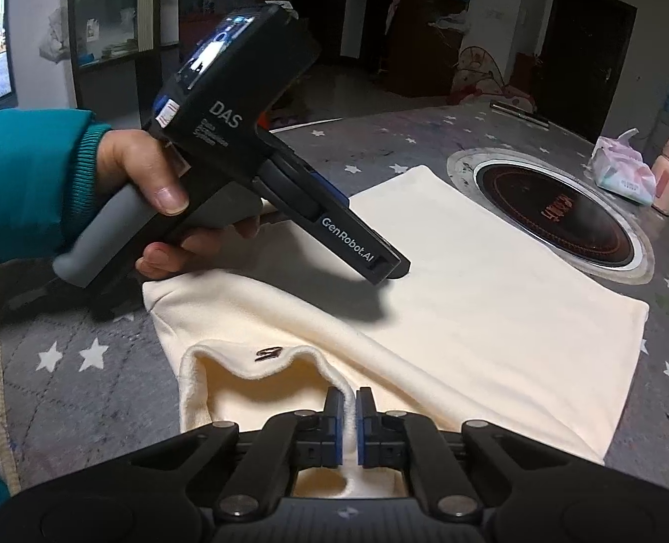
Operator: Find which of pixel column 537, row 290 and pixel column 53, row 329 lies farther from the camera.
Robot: pixel column 537, row 290
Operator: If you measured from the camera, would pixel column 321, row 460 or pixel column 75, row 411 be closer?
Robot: pixel column 321, row 460
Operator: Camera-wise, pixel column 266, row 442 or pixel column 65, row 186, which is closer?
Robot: pixel column 266, row 442
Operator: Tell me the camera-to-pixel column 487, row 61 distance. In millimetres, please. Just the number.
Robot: 3382
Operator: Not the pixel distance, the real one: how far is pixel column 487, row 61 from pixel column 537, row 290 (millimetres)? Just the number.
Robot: 4190
